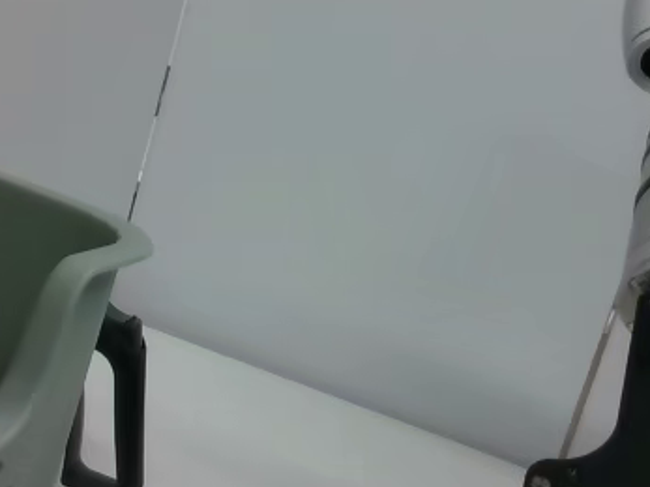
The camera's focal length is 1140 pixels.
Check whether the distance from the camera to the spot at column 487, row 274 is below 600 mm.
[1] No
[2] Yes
1

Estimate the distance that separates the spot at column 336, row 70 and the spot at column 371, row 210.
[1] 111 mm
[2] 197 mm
1

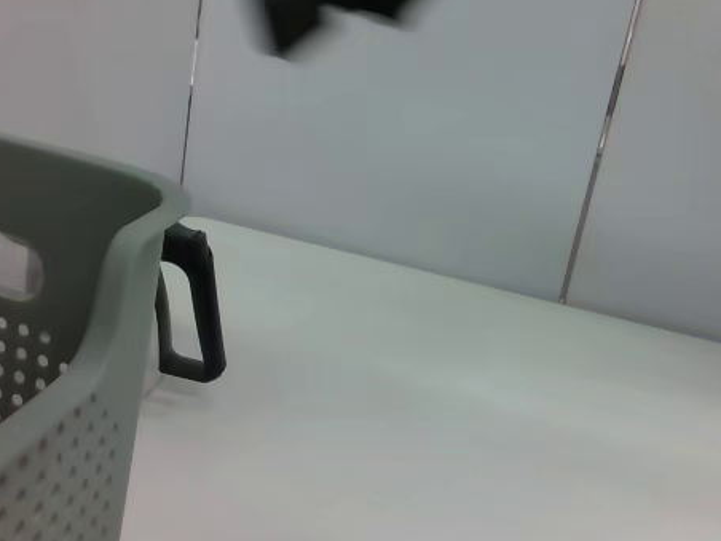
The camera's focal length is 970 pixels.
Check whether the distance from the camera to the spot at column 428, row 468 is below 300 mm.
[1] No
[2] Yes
1

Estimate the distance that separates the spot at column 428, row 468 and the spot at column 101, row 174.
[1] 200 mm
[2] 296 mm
2

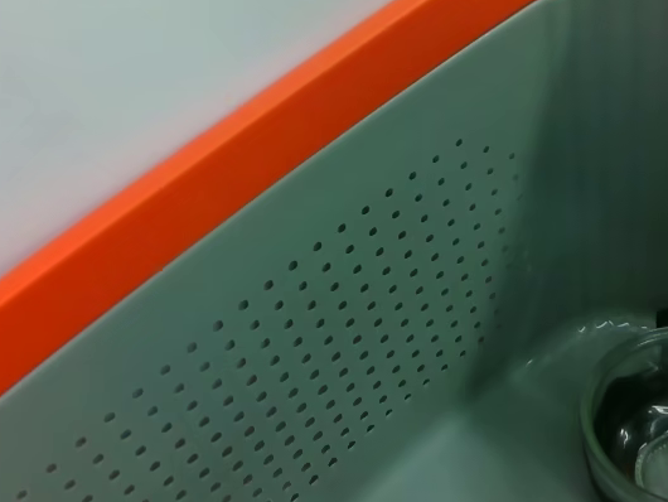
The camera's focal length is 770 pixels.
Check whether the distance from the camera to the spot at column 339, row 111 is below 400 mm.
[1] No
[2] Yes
2

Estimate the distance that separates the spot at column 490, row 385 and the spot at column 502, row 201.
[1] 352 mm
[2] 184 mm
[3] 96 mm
3

